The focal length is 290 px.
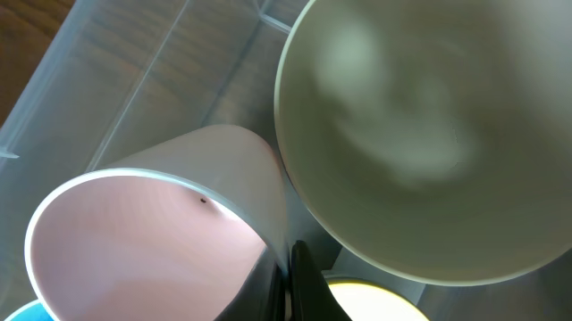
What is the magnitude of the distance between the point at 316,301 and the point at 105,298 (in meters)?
0.088

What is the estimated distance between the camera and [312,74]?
0.177 metres

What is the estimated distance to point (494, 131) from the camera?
18.3cm

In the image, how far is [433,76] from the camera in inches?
7.78

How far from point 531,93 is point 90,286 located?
9.30 inches

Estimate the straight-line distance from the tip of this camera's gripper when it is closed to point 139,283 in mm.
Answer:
64

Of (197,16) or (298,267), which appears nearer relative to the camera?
(298,267)

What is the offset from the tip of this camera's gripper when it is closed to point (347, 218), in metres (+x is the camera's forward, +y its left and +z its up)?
(0.059, -0.034, 0.004)

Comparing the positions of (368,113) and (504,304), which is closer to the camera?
(368,113)

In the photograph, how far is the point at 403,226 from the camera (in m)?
0.170

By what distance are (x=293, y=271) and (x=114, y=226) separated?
0.080 m

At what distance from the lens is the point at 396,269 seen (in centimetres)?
13.1

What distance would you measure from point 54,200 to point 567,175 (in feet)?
0.722

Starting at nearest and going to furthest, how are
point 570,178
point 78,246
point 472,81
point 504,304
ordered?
1. point 78,246
2. point 570,178
3. point 472,81
4. point 504,304

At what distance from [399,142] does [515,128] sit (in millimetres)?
66

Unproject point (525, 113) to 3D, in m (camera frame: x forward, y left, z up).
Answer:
(0.168, -0.142, 0.027)

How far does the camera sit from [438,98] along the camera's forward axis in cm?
20.0

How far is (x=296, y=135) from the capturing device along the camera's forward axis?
0.152 m

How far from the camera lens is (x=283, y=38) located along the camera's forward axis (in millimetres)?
237

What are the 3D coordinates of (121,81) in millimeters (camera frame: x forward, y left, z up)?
(236, 132, 64)

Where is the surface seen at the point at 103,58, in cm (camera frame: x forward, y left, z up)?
(23.7, 14.9, 8.4)

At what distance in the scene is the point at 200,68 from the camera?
0.237 m

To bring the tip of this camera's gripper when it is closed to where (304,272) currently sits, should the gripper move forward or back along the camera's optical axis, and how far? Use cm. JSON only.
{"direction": "back", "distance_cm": 2.2}

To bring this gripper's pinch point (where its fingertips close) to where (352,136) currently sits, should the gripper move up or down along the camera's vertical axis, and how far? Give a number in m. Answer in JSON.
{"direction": "up", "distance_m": 0.051}

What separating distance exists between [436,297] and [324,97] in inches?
7.14

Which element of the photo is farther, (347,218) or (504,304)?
(504,304)

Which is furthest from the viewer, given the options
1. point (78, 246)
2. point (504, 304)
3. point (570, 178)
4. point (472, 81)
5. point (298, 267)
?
point (504, 304)
